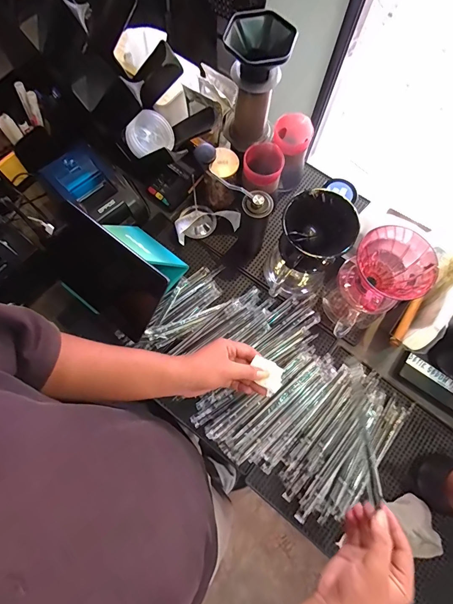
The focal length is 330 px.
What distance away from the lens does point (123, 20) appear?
0.546 m

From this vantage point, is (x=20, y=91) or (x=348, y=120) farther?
(x=348, y=120)

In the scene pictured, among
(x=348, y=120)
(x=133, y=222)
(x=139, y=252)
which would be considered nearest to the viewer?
(x=139, y=252)

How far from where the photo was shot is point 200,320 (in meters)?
0.612

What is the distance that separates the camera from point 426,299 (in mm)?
589

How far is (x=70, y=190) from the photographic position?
0.603 meters

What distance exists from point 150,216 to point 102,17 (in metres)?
0.324

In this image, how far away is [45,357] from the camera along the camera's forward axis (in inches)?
15.26

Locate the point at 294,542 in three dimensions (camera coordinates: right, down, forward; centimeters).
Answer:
(25.0, 88.7, 122.5)

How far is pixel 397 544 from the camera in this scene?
1.281 ft

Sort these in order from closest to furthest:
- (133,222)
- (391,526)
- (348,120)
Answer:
(391,526) → (133,222) → (348,120)

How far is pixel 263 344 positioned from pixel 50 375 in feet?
1.140

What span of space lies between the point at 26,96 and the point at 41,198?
18.2 centimetres

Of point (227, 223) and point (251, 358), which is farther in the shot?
point (227, 223)

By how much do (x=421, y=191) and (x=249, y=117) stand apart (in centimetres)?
159.7

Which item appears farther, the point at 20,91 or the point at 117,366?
the point at 20,91

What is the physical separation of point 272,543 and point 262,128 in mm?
1361

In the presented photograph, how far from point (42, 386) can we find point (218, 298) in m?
0.342

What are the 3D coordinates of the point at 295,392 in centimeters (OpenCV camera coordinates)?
(11.9, 15.8, 57.9)

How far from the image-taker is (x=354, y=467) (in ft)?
1.809

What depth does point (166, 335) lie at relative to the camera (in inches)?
23.42

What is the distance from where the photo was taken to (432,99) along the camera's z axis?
2075 millimetres

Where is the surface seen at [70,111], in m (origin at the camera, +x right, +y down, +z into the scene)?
(-0.308, -0.374, 0.654)
